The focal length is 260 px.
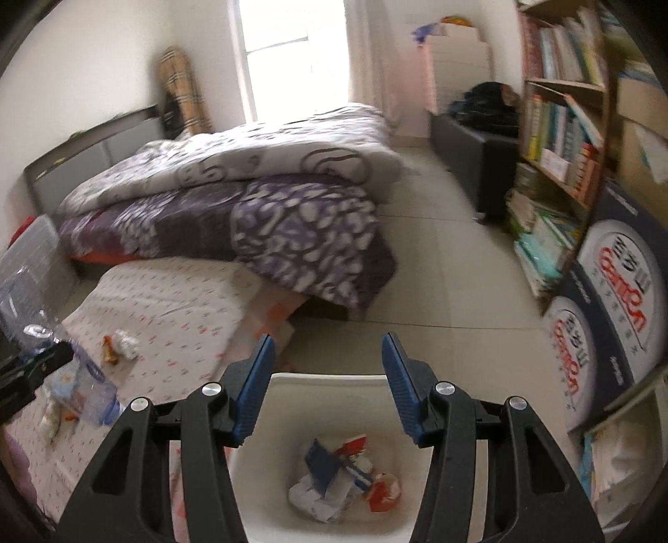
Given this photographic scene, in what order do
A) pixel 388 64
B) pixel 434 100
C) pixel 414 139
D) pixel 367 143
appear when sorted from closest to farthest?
pixel 367 143 → pixel 434 100 → pixel 388 64 → pixel 414 139

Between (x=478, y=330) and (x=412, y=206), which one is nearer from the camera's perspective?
(x=478, y=330)

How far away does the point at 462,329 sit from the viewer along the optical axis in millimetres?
619

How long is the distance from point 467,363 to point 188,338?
60.3cm

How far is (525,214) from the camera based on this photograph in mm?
704

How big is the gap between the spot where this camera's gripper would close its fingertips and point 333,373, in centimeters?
49.0

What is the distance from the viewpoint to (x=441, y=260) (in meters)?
0.842

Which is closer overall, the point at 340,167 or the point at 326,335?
the point at 340,167

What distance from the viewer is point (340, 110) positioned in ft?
4.317

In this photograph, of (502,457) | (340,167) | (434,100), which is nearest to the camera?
(502,457)

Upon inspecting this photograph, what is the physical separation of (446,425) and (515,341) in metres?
0.694

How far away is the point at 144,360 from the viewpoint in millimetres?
326

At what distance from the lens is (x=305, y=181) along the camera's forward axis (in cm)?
52.8

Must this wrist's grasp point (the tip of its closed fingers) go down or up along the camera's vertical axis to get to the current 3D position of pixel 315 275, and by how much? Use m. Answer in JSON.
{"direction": "up", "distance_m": 0.039}

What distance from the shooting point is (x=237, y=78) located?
193.5 cm

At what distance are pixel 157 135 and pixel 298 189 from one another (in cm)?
232.4

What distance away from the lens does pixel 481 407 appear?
7.1cm

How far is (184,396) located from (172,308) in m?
0.189

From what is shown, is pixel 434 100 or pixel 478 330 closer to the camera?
pixel 478 330

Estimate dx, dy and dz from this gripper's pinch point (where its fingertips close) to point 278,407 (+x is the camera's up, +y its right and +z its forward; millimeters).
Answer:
(-145, -71, 191)

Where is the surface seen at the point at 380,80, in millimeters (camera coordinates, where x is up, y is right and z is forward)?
(1680, 444, 1708)

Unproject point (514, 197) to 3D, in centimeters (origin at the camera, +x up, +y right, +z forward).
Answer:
(31.0, 72.7, 78.4)

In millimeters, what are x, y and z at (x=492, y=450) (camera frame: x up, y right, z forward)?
(-61, 57, 61)

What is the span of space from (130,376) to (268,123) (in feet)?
5.303

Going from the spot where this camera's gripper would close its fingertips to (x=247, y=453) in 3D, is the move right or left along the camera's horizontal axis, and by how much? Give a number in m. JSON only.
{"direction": "left", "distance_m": 0.098}

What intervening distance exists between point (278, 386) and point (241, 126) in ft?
6.370

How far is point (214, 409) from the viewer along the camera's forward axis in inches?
2.72
